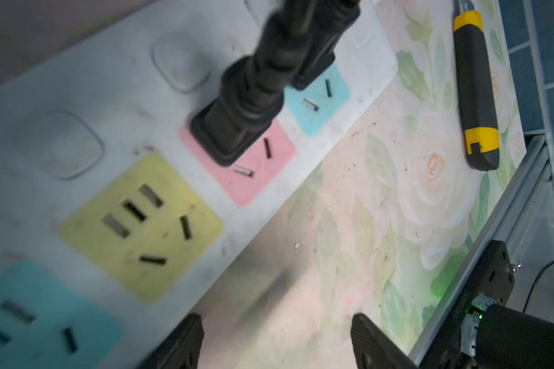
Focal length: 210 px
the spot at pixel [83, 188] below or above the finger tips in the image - above
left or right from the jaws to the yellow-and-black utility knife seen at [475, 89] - right
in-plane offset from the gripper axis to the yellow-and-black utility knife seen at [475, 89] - 183 mm right and 86 mm up
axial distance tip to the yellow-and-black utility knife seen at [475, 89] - 151 mm
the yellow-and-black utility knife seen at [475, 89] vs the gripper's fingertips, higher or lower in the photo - higher
